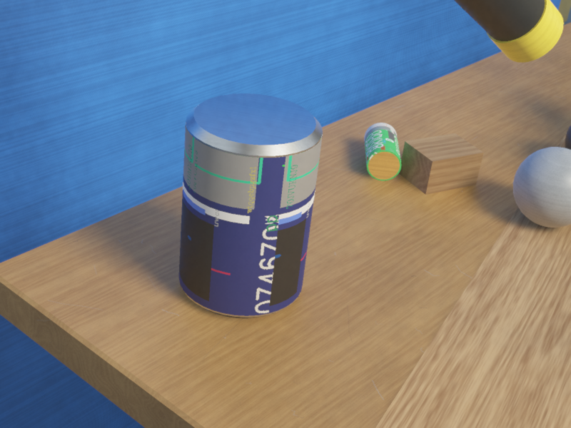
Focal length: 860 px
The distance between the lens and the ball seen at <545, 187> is 58 cm.
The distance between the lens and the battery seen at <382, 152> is 64 cm.
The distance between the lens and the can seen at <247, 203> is 45 cm.
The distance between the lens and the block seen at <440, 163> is 63 cm.
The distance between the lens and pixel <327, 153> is 68 cm.
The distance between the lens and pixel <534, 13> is 37 cm.
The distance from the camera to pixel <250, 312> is 48 cm.
